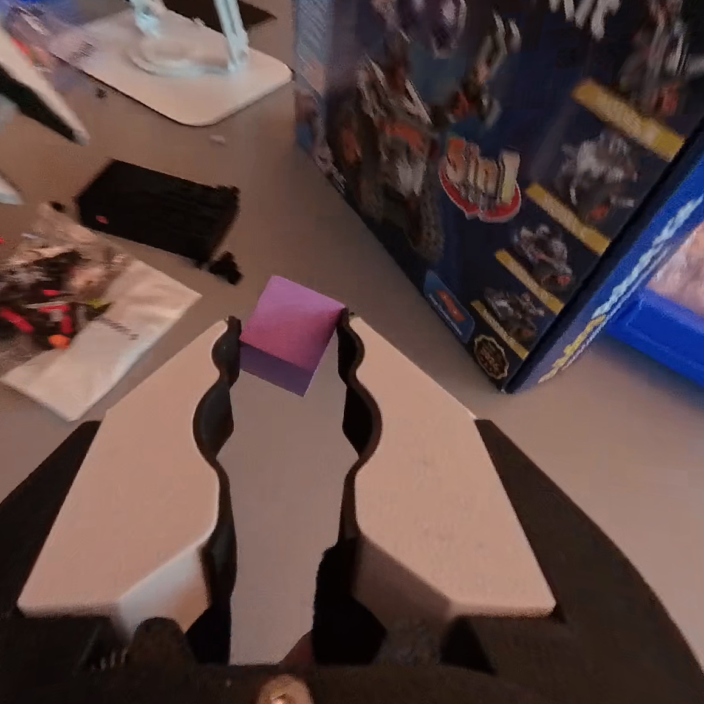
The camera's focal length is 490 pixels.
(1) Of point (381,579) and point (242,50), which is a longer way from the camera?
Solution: Point (242,50)
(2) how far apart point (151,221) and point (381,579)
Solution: Roughly 0.333 metres
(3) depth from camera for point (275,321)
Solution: Roughly 0.144 metres
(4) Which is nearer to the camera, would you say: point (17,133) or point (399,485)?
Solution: Point (399,485)
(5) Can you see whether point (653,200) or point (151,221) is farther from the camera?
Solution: Point (151,221)
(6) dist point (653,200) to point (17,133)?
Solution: Roughly 0.477 metres
